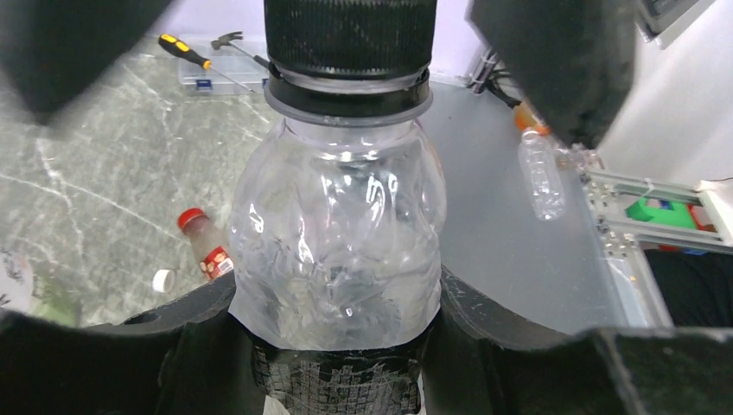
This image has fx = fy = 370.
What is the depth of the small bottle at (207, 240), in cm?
51.1
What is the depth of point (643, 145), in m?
1.016
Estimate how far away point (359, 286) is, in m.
0.074
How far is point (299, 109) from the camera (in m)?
0.069
